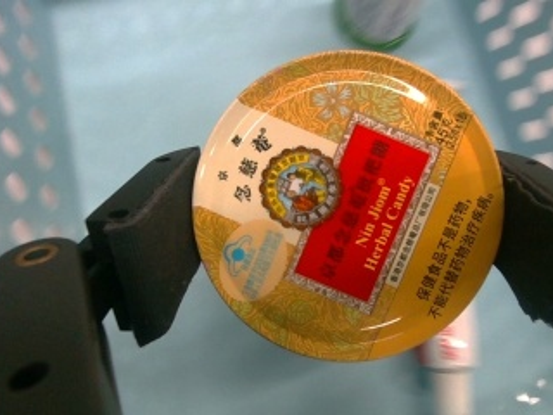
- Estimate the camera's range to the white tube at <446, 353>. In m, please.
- about 0.138m
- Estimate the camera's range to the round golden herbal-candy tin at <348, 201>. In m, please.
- about 0.077m
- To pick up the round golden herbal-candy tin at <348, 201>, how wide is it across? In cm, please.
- about 6.5cm
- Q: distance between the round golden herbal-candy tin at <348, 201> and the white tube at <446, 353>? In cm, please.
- about 9.2cm
